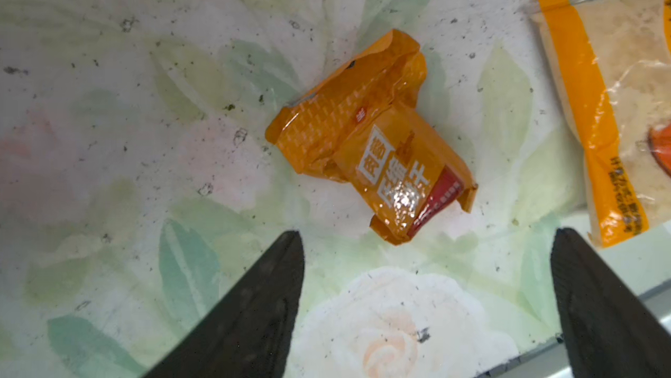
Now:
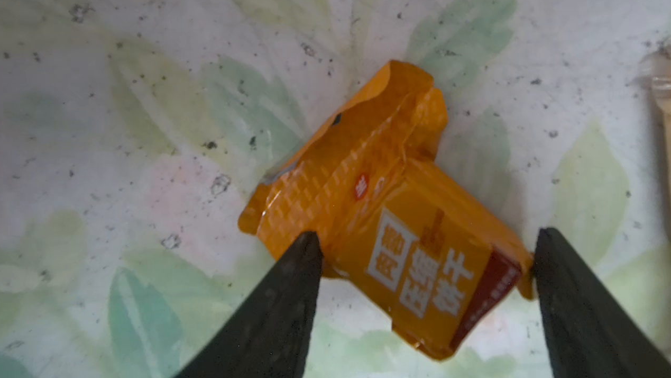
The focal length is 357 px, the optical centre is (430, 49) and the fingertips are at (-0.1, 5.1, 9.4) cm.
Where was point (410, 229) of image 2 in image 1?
[390, 142]
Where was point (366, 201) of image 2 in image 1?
[362, 123]
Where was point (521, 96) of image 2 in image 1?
[446, 32]
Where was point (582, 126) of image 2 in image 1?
[491, 47]
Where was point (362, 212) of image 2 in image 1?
[358, 130]
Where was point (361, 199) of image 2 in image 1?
[360, 123]
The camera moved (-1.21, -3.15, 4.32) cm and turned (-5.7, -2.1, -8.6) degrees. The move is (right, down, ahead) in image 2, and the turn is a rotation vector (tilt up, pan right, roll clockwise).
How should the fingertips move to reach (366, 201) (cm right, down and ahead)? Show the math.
Same point in image 1: (362, 123)
Lens distortion: small
Corrected for the turn = (362, 123) rotated by (5.7, 2.1, 8.6) degrees = (369, 77)
Parallax in y = 77 - 201 = -124 px
Pixels from centre = 77 - 49 = 28 px
Depth = (focal length * move down - pixels from centre * move ahead) / parallax = (357 * (-3.15) - 28 * 4.32) / (-124) = (-1124.55 - 120.96) / (-124) = -1245.51 / (-124) = 10.0 cm
Right of the camera ~ -1.8 cm
Down from the camera ~ 4.0 cm
From the fingertips = (right, down, depth) - fingertips = (-1.8, 4.0, 10.0) - (-0.1, 5.1, 9.4) = (-1.7, -1.1, 0.6) cm
Between the fingers? maybe
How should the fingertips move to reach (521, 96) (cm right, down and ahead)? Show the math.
Same point in image 1: (446, 32)
Lens distortion: small
Corrected for the turn = (446, 32) rotated by (5.7, 2.1, 8.6) degrees = (464, 0)
Parallax in y = 0 - 96 = -96 px
Pixels from centre = 0 - 49 = -49 px
Depth = (focal length * move down - pixels from centre * move ahead) / parallax = (357 * (-3.15) - (-49) * 4.32) / (-96) = (-1124.55 - (-211.68)) / (-96) = -912.87 / (-96) = 9.5 cm
Right of the camera = (x - centre x) * depth / focal length = (521 - 430) * 9.5 / 357 = 2.4 cm
Down from the camera = (y - centre y) * depth / focal length = (96 - 49) * 9.5 / 357 = 1.3 cm
From the fingertips = (right, down, depth) - fingertips = (2.4, 1.3, 9.5) - (-0.1, 5.1, 9.4) = (2.5, -3.8, 0.1) cm
Between the fingers? no
